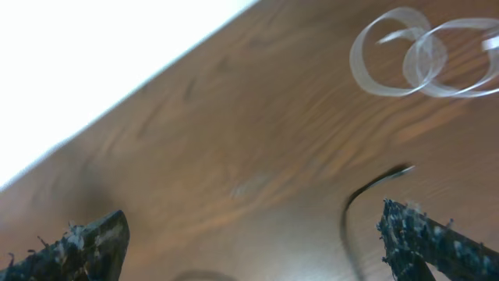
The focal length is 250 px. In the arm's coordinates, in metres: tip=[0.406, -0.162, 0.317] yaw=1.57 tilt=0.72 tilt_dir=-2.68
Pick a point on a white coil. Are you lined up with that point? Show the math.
White coil: at (425, 59)
Spot straight below the gripper: (325, 200)
Gap right in the picture ≈ 0.154 m
Gap up in the picture ≈ 0.203 m
Picture right, in the arm's axes = (cos(yaw), sin(yaw)) = (cos(1.57), sin(1.57)) = (0.001, 1.000)
Picture up, in the arm's axes = (-sin(yaw), cos(yaw)) = (-1.000, 0.001)
Move = gap right * picture right + gap up * picture up = 0.154 * (0.001, 1.000) + 0.203 * (-1.000, 0.001) = (-0.203, 0.154) m
New position = tip + move = (0.406, -0.162) + (-0.203, 0.154) = (0.203, -0.008) m
Length of the move = sqrt((-0.203)^2 + 0.154^2) = 0.255 m
Lined up (within 0.02 m)? 0.255 >= 0.02, so no
